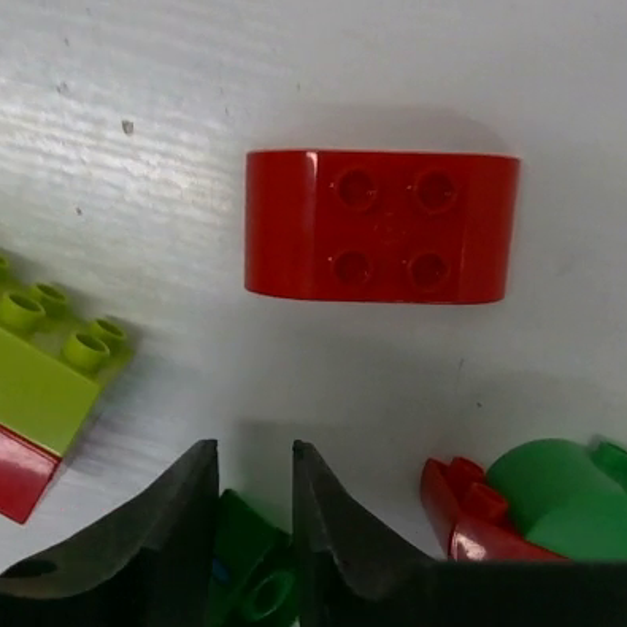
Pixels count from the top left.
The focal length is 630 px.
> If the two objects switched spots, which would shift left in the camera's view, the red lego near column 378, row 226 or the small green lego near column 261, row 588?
the red lego
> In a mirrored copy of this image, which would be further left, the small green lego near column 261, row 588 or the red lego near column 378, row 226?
the red lego
